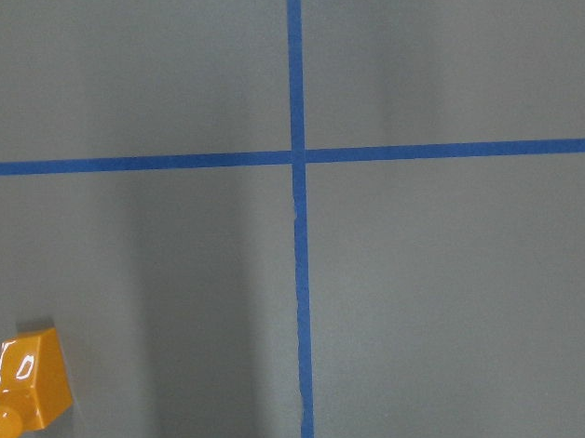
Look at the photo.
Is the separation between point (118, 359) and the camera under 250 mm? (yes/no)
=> No.
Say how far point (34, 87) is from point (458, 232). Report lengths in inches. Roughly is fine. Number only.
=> 13
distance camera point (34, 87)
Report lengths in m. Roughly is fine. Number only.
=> 0.32
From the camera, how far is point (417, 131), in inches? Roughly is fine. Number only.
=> 12
